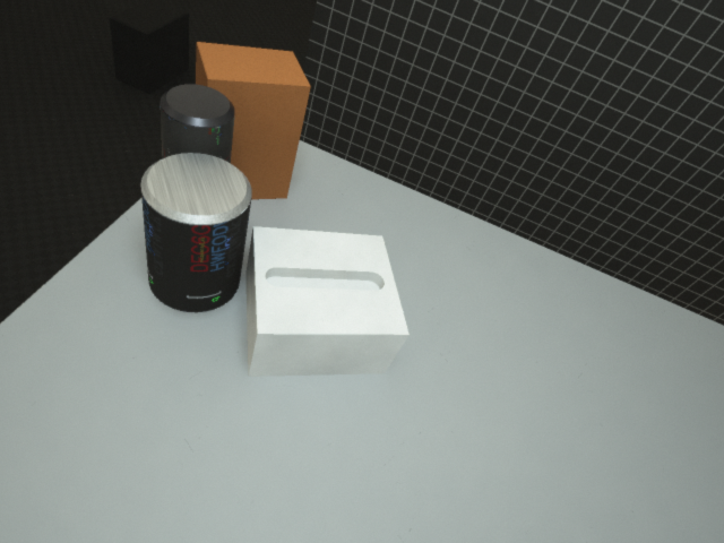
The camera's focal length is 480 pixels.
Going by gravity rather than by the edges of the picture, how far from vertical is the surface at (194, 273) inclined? About 0 deg.
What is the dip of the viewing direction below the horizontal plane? About 46 deg.
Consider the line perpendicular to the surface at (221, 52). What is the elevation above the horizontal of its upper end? About 90 deg.
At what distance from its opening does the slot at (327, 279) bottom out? About 0.4 in.
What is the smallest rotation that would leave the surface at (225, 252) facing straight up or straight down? About 90 deg.
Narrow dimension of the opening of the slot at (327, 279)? About 0.8 in.
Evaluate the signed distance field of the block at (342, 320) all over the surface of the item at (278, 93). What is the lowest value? About 3.8 in.
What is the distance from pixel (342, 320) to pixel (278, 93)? About 8.2 in.
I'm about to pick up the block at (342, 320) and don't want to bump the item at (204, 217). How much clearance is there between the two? About 0.2 in.
